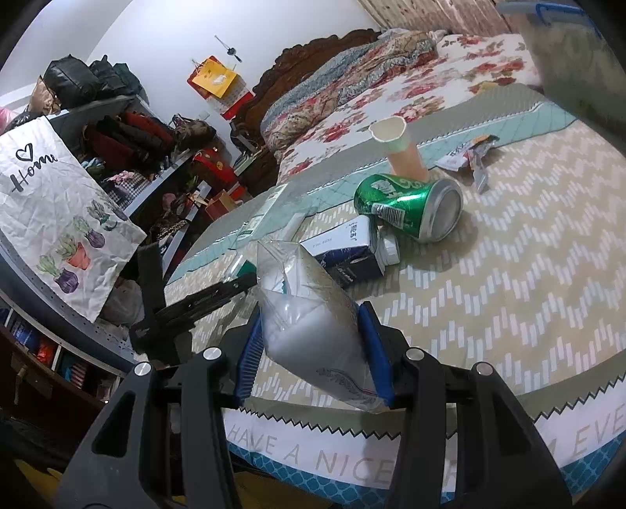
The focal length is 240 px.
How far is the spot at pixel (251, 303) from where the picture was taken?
around 33 cm
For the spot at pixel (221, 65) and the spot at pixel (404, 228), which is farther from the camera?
the spot at pixel (221, 65)
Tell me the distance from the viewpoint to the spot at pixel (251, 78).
around 182 cm
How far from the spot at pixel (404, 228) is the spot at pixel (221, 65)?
around 248 cm
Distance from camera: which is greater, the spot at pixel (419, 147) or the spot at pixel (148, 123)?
the spot at pixel (148, 123)
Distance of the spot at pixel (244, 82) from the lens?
around 183 cm
